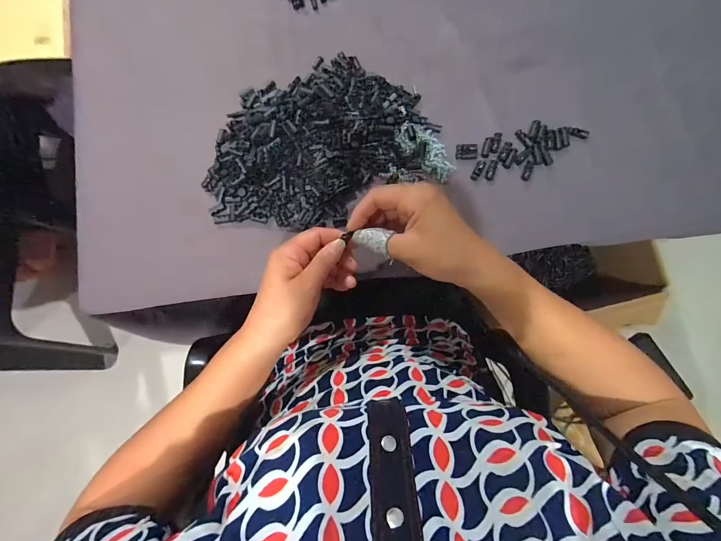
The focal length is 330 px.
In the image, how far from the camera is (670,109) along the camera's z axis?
1.490ft

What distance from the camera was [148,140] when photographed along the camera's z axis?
1.546 feet

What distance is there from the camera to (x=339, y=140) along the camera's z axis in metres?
0.388

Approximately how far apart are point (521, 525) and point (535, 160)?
1.220ft

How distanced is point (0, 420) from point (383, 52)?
1.290 m

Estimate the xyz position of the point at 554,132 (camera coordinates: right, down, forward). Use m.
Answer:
(0.241, -0.171, 0.412)

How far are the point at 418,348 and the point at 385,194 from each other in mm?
213

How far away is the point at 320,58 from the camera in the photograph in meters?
0.415

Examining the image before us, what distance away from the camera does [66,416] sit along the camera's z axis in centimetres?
96.9

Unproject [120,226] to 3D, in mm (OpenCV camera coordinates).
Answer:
(-313, -57, 430)

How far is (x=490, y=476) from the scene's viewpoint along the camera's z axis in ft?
0.710

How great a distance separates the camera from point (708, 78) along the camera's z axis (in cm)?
43.7

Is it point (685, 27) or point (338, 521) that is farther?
point (685, 27)

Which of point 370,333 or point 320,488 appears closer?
point 320,488

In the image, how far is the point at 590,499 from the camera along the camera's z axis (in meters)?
0.199

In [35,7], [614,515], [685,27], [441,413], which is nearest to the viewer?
[614,515]

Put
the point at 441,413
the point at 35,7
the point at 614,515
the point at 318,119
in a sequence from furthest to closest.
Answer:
the point at 35,7 > the point at 318,119 > the point at 441,413 > the point at 614,515

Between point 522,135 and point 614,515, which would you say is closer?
point 614,515

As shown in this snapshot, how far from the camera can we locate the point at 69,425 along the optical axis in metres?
0.973

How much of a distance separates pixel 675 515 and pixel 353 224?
0.299 m

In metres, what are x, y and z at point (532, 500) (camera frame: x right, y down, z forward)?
(0.106, 0.142, 0.204)

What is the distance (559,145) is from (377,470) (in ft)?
1.368

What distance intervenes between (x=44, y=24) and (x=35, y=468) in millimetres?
1130
